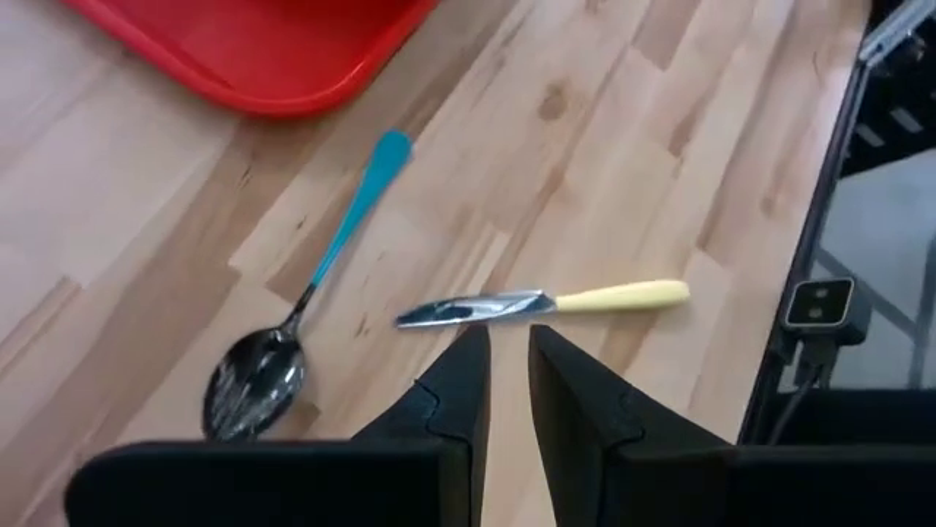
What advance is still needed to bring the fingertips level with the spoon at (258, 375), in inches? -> 4.0 inches
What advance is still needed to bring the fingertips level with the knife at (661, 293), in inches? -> 8.4 inches
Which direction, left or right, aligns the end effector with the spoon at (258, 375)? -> left
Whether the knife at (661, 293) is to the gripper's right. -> yep
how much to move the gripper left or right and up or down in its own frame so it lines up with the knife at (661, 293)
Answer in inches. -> right 4.9 inches and down 3.0 inches
